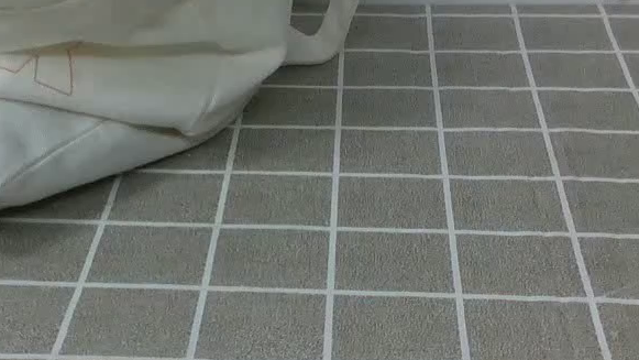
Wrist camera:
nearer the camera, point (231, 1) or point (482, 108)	point (231, 1)
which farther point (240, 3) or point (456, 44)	point (456, 44)
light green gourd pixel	not in this picture
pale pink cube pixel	not found
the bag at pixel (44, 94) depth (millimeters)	396
